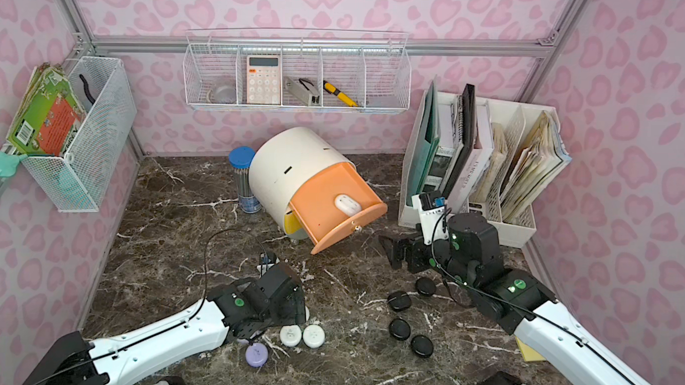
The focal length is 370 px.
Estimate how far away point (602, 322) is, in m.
0.858
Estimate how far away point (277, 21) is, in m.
0.945
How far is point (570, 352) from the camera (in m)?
0.466
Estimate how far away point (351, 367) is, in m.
0.816
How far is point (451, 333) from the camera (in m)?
0.862
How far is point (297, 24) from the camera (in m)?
0.955
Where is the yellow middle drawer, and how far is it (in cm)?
(291, 223), 87.4 cm
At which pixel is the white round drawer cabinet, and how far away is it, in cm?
(282, 160), 93.1 cm
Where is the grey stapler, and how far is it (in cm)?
(307, 97), 91.2 cm
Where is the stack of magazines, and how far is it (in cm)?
(542, 152), 86.2 cm
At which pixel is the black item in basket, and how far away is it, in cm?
(85, 83), 89.8 cm
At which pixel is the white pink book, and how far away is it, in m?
(472, 171), 0.923 m
